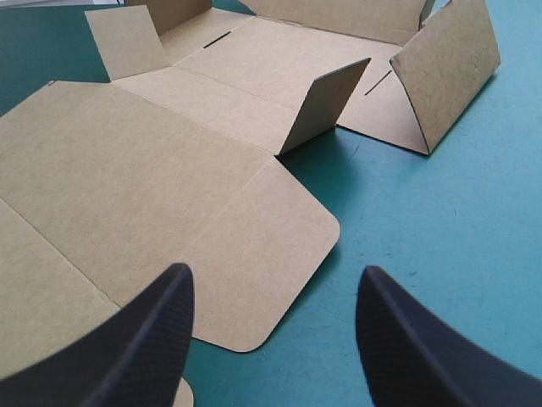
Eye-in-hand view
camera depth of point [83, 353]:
0.074 metres
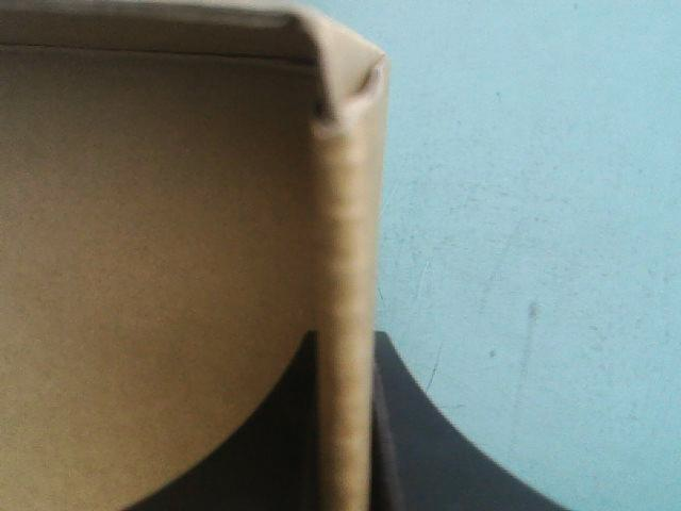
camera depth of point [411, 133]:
0.348 metres
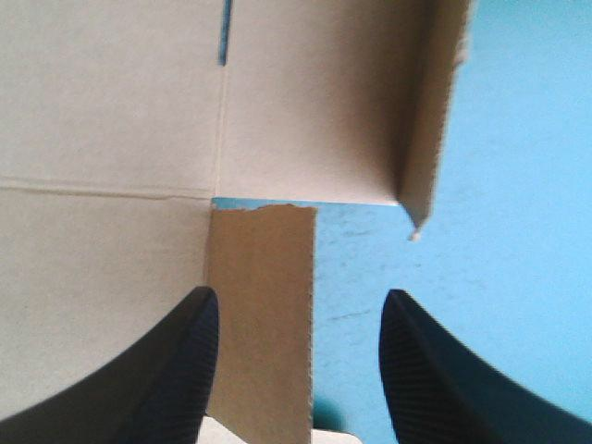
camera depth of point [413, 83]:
0.244 metres
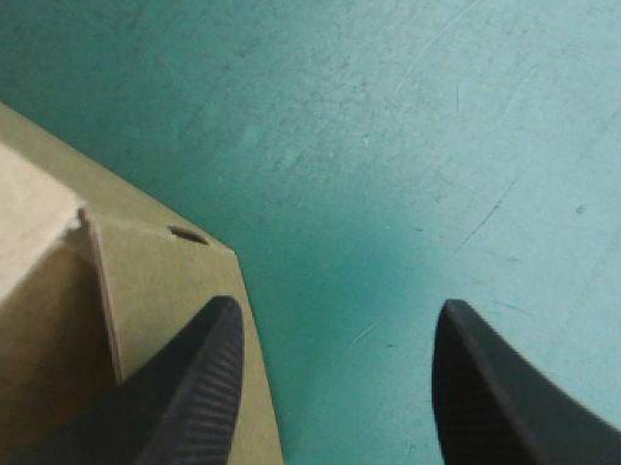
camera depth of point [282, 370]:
0.289 metres
